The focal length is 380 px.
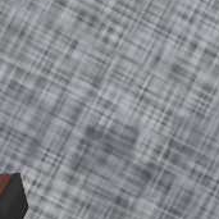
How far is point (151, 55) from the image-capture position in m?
0.161

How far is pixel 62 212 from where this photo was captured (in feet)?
0.553

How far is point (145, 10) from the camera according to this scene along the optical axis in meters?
0.161

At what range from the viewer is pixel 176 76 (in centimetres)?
15.9
